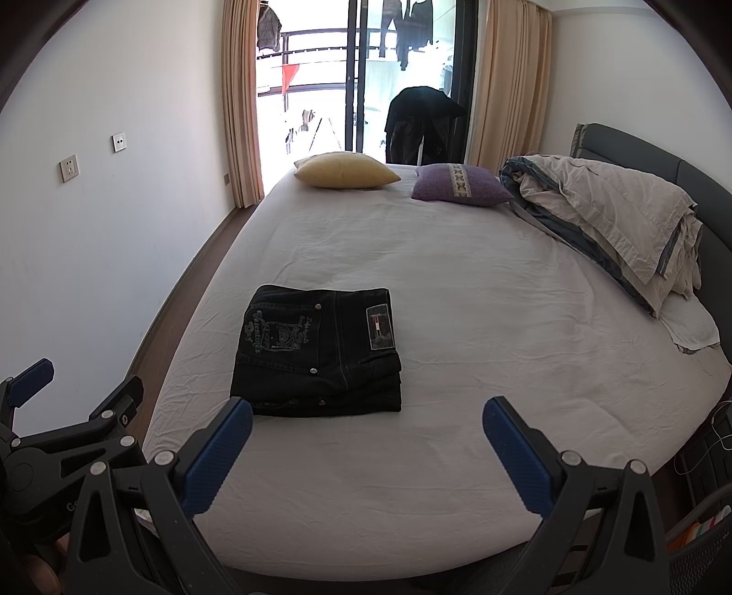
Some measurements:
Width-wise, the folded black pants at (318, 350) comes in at 22.7 cm.
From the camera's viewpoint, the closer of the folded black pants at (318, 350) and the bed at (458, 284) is the folded black pants.
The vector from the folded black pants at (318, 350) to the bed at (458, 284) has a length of 35.8 cm.
